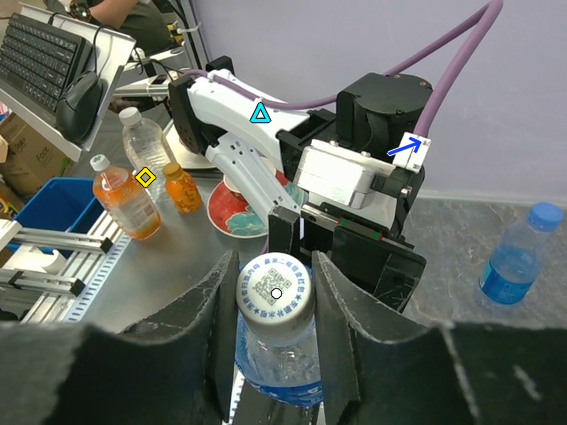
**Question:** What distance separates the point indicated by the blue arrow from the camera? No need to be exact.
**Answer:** approx. 18 centimeters

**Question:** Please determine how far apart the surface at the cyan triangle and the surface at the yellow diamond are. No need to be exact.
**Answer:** approx. 52 centimeters

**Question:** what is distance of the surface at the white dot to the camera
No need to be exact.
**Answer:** approx. 12 centimeters

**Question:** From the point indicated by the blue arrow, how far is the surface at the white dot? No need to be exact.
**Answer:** approx. 11 centimeters

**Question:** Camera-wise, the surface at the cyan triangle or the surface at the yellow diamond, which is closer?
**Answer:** the surface at the cyan triangle

